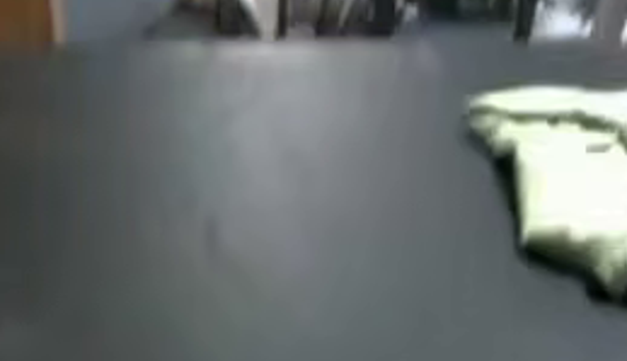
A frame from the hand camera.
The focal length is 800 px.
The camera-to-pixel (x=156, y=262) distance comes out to 39.2 centimetres.
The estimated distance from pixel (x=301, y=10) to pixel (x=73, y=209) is 322.7 centimetres.
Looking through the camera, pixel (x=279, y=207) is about 46.1 centimetres away.
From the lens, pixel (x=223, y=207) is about 45.4 centimetres away.
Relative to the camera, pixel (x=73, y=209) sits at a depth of 43.1 centimetres.
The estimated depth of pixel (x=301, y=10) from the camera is 357.0 centimetres.
